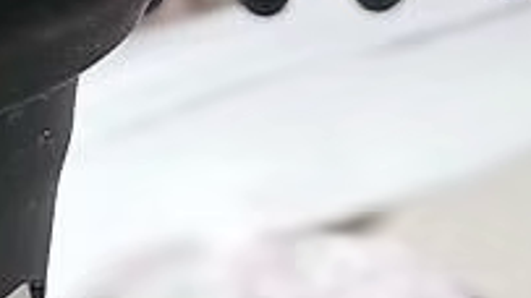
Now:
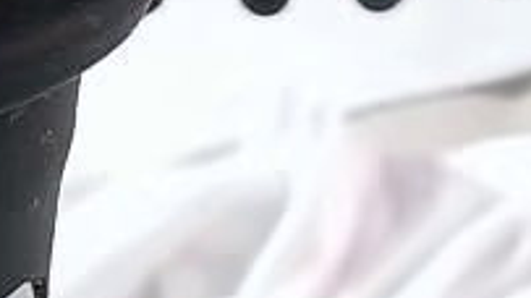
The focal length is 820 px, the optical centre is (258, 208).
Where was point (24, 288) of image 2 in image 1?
on the gripper
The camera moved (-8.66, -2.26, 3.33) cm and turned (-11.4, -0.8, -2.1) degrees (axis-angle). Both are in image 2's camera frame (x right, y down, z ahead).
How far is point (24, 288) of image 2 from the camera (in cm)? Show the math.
In image 1: it moves with the camera, so can't triangulate
Depth by eye: about 7.8 cm
